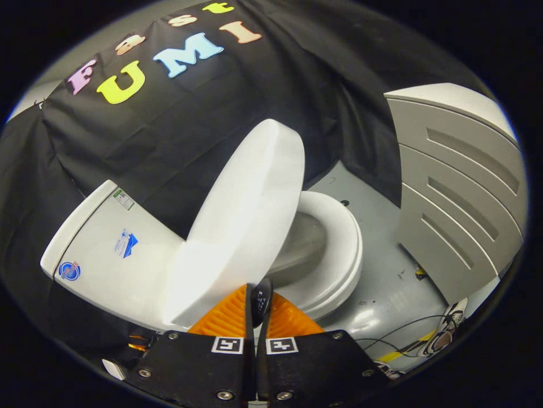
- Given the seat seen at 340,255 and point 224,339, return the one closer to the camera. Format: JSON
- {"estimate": "point 224,339"}
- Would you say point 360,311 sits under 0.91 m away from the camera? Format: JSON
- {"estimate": true}
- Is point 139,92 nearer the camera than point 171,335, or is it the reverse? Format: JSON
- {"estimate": "point 171,335"}
